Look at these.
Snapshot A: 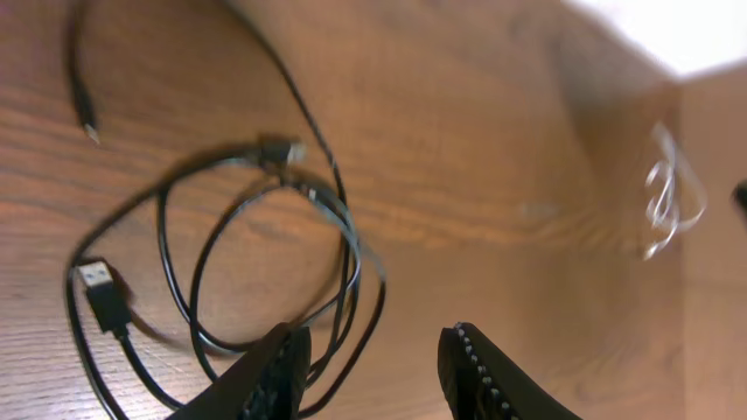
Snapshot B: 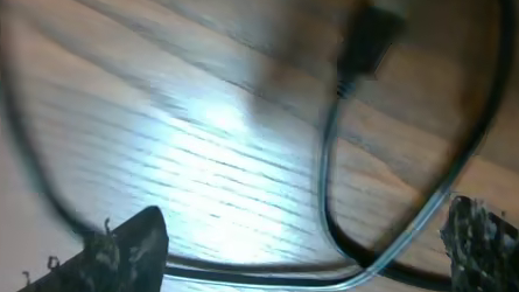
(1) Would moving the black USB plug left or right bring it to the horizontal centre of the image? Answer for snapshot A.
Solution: right
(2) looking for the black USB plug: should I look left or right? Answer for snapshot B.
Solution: right
